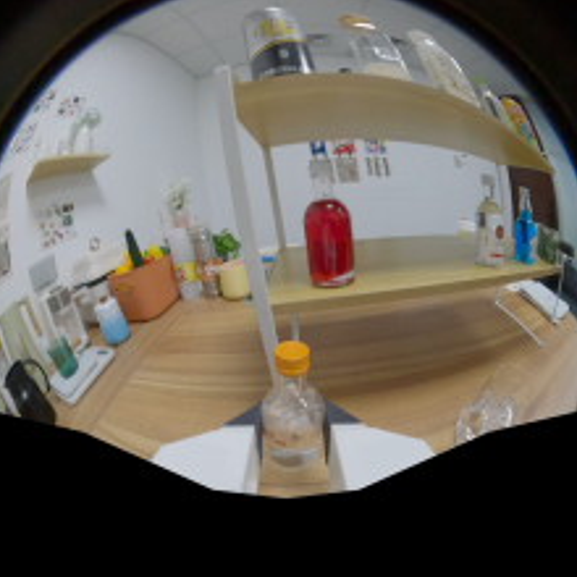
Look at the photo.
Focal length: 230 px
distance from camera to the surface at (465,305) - 38.9 cm
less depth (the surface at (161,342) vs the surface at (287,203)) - The surface at (161,342)
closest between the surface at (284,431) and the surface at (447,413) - The surface at (284,431)
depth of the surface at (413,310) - 41.9 cm
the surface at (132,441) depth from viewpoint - 19.5 cm
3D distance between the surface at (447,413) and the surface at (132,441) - 40.1 cm
